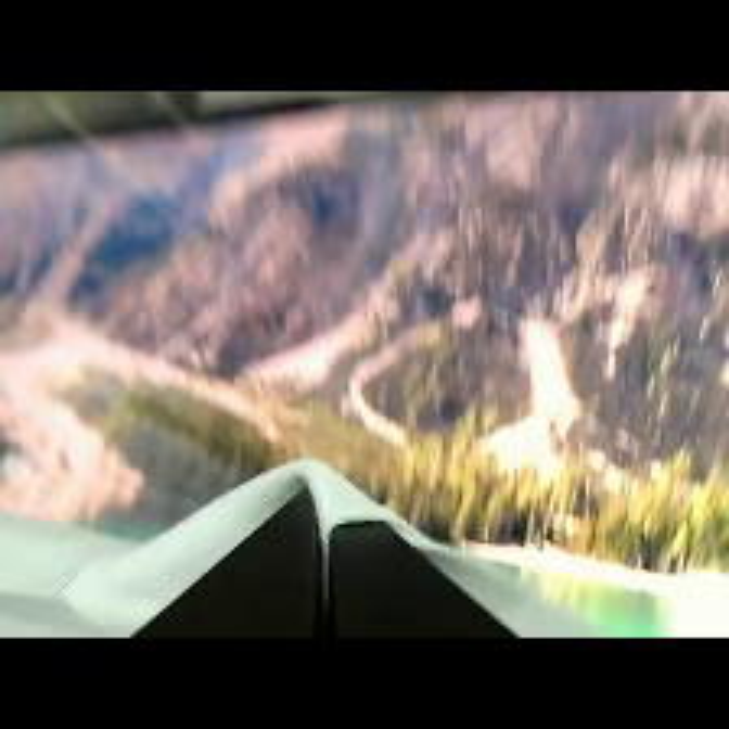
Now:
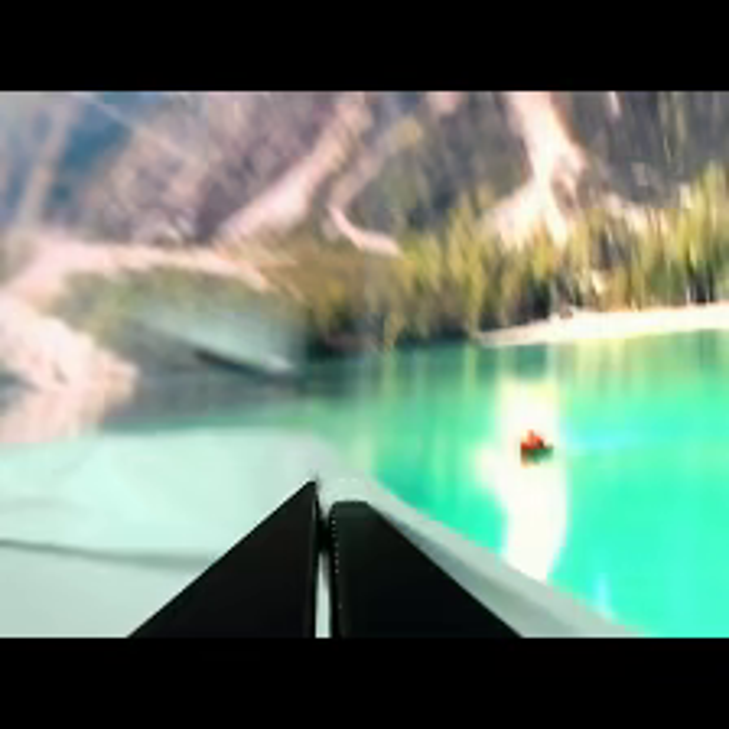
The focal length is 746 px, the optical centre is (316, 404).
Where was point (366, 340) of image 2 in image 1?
hidden
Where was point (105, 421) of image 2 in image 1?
[99, 522]
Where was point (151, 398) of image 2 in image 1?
[149, 513]
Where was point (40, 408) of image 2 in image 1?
[34, 490]
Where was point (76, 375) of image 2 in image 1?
[77, 468]
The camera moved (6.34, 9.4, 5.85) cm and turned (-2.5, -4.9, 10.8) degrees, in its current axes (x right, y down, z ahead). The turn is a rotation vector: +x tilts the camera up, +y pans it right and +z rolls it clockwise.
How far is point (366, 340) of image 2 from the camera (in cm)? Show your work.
Same point in image 1: hidden, so can't triangulate
Estimated depth ~ 51.8 cm
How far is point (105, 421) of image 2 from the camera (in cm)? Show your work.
Same point in image 1: (99, 522)
Lens distortion: small
With the camera's turn undone = (99, 522) rotated by (2.5, 4.9, -10.8) degrees = (190, 519)
Disparity in y = 519 - 421 = 98 px
Pixels from centre = 519 - 404 = 115 px
Depth = (focal length * move down - pixels from centre * move ahead) / disparity = (746 * 9.4 - 115 * 5.85) / 98 = (7012.4 - 672.75) / 98 = 6339.65 / 98 = 64.7 cm
